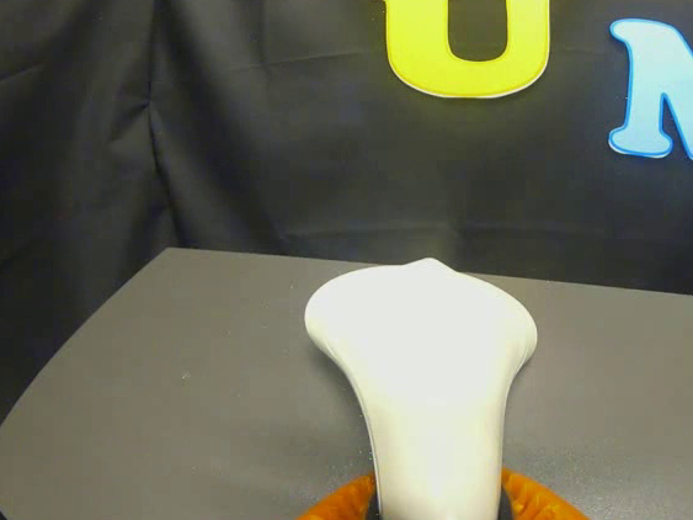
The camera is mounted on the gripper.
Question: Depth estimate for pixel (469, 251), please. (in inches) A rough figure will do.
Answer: Depth: 30 in.

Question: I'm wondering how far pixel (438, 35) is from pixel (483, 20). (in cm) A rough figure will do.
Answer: roughly 8 cm

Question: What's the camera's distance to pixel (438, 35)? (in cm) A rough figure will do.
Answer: The camera is 58 cm from pixel (438, 35).

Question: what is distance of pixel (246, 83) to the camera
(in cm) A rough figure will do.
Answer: The camera is 66 cm from pixel (246, 83).

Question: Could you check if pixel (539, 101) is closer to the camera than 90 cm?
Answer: yep

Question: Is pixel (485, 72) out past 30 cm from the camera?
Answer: yep

